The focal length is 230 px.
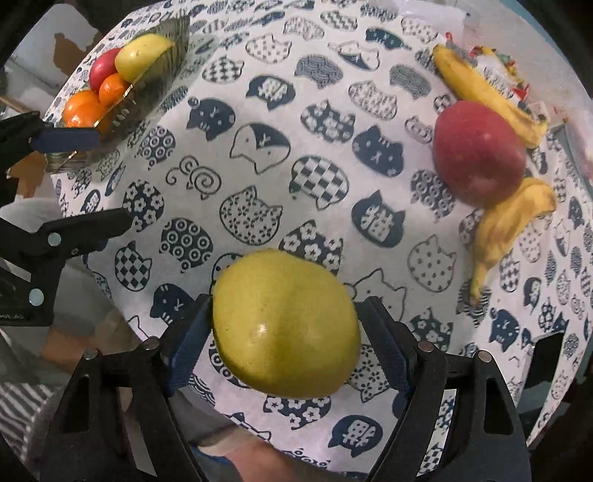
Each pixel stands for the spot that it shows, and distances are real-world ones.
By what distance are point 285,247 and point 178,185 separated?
0.092 metres

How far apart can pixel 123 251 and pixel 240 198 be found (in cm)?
10.5

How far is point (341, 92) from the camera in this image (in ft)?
0.497

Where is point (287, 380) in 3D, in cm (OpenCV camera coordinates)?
(0.0, 5.5, 7.9)

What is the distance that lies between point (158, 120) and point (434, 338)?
0.278m

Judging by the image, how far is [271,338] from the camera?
0.262 feet

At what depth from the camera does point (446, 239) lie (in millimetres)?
139

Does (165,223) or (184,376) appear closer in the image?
(184,376)

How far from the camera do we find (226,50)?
0.510 ft

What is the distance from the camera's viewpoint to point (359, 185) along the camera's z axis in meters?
0.149

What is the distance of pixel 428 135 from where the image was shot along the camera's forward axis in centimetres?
14.5

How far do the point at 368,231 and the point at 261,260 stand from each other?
82mm

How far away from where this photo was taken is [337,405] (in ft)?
0.380

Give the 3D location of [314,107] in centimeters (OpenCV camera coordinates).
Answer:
(2.1, -10.1, 15.3)

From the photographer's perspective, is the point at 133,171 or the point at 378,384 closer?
the point at 378,384

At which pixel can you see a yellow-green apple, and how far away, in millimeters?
[285, 322], 81 millimeters

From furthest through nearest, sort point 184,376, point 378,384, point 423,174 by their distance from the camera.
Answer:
point 423,174 → point 378,384 → point 184,376

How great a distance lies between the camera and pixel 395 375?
0.068 meters
